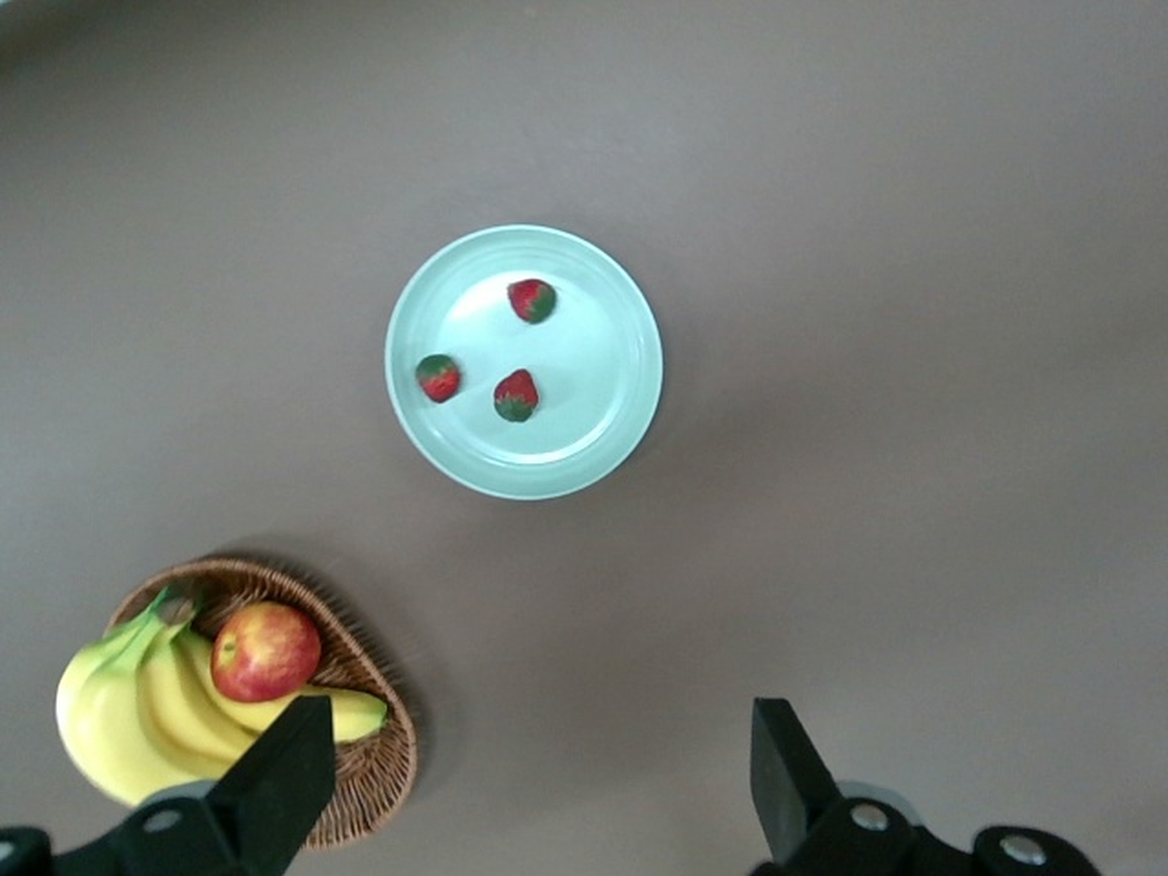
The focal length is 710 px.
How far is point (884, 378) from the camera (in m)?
0.530
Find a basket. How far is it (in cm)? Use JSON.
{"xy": [375, 765], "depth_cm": 60.3}
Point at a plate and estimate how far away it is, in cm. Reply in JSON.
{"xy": [594, 364], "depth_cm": 52.4}
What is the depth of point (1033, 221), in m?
0.502
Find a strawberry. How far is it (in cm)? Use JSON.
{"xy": [517, 396], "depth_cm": 50.4}
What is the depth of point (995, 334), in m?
0.521
